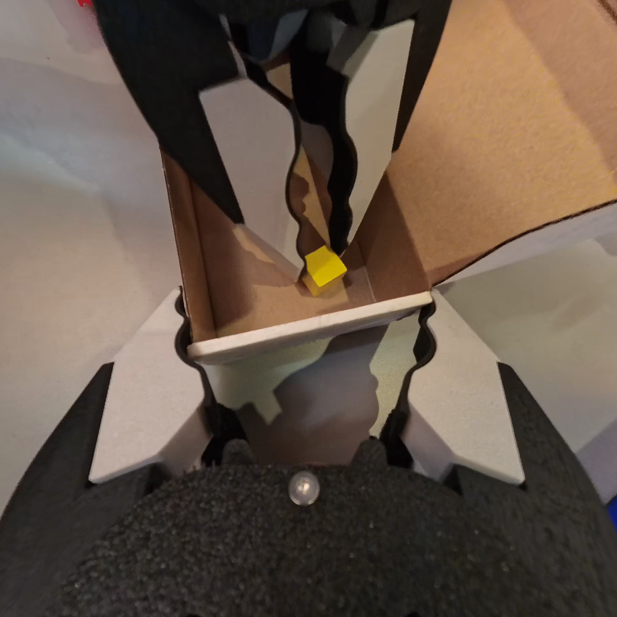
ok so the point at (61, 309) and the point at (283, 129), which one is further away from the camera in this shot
The point at (61, 309)
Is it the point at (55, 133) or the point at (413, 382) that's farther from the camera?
The point at (55, 133)
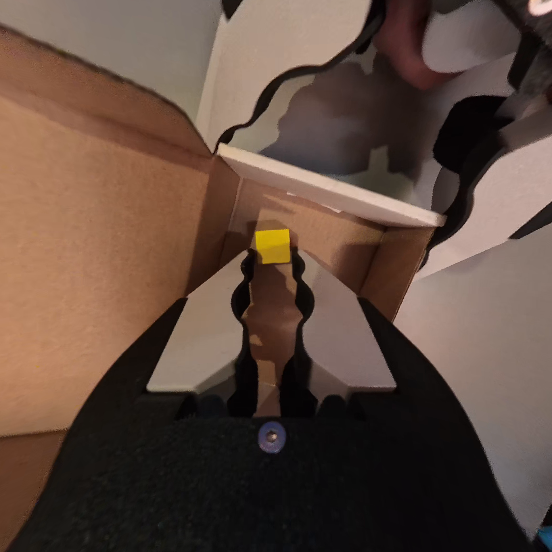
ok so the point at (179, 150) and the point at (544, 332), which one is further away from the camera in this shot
The point at (544, 332)
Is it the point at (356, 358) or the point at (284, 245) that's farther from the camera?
The point at (284, 245)
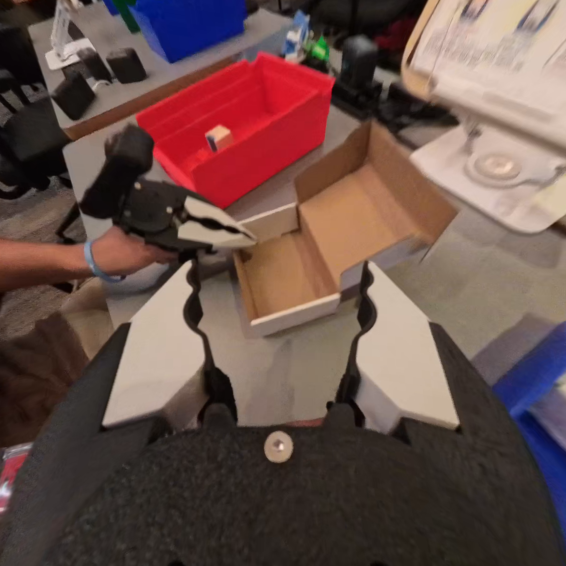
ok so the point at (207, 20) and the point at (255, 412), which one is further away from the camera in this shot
The point at (207, 20)
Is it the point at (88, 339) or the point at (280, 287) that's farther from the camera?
The point at (88, 339)
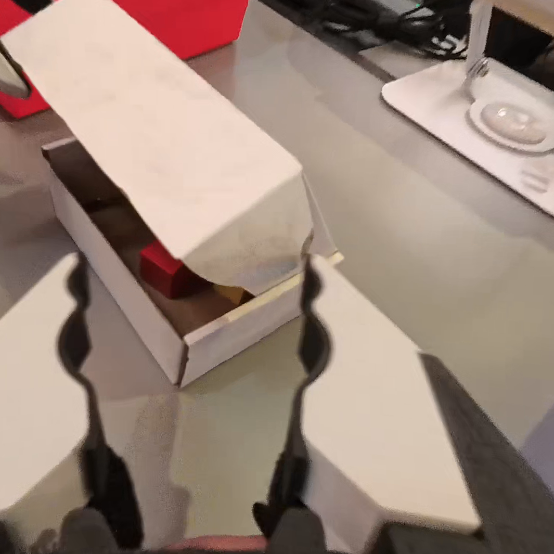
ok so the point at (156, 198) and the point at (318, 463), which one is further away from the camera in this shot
The point at (156, 198)
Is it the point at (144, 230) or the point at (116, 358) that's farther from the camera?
The point at (144, 230)
